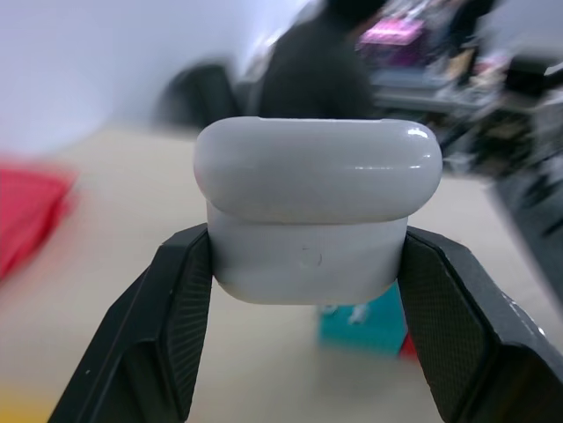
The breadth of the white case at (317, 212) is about 5.0 cm.
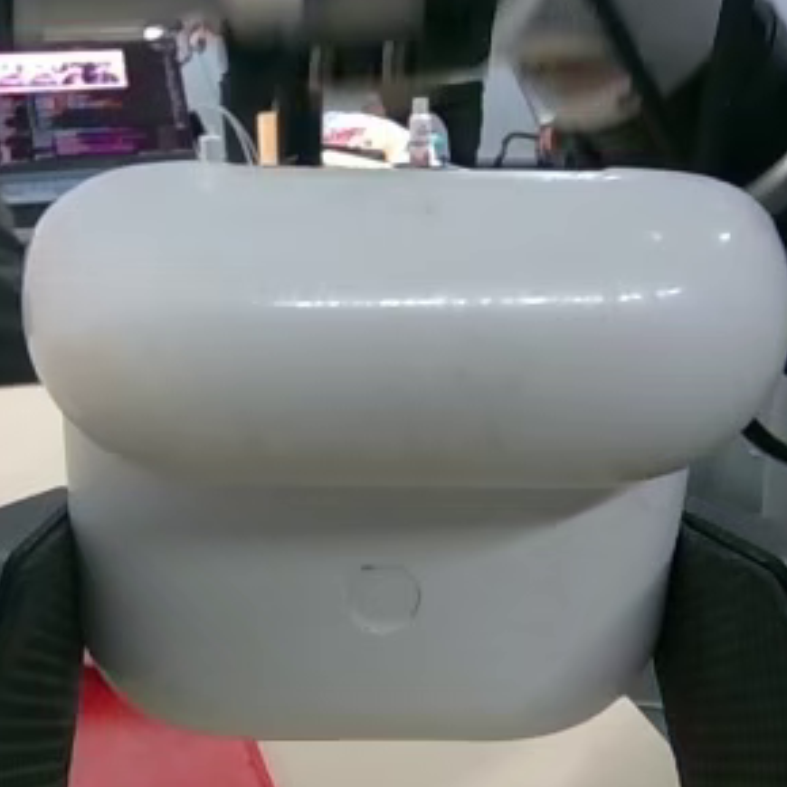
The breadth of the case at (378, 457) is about 5.0 cm.
